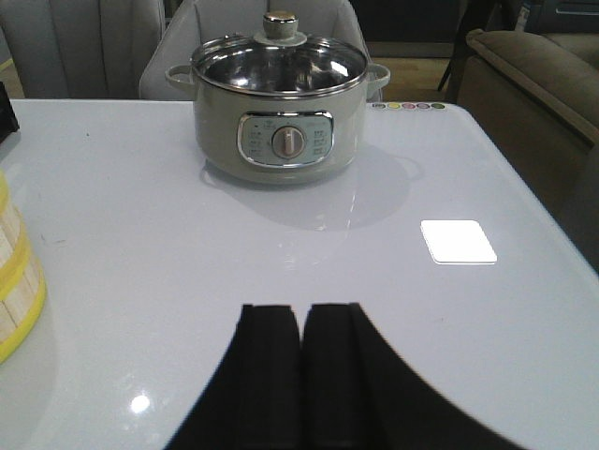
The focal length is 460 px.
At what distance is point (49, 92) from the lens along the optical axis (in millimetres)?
1447

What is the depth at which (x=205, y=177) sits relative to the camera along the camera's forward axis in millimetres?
652

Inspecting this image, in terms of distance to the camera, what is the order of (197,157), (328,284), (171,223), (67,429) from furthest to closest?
(197,157)
(171,223)
(328,284)
(67,429)

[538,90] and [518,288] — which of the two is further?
[538,90]

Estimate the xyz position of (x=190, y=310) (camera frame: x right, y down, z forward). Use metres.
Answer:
(-0.105, 0.096, 0.458)

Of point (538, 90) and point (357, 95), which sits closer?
point (357, 95)

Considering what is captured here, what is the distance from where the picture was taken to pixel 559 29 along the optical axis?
1653 millimetres

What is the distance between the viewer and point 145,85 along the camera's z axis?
0.89 metres

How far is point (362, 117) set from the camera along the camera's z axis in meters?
0.63

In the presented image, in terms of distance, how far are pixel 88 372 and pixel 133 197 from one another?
0.26 metres

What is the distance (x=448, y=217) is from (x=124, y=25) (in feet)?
3.79

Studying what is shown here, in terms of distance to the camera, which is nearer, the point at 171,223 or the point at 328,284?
the point at 328,284

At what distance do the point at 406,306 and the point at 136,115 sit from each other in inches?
22.37

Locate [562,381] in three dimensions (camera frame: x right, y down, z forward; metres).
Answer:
(0.235, 0.147, 0.411)

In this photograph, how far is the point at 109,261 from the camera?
51.1cm

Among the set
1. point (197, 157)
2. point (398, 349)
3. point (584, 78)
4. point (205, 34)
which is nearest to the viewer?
point (398, 349)

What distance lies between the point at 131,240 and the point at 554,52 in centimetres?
132.9

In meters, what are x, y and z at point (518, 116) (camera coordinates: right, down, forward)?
(0.650, -0.284, 1.357)

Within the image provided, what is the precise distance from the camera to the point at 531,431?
0.37 m

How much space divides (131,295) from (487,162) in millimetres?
544

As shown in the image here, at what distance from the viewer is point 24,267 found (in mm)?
424

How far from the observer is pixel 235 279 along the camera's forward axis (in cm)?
49.1

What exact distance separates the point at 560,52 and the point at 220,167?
119.1 centimetres
